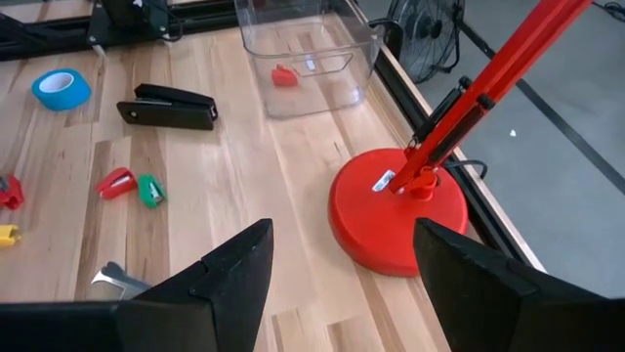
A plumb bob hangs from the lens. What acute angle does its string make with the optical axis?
35°
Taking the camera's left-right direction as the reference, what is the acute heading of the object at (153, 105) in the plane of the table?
6°
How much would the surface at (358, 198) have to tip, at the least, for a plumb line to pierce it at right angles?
2°
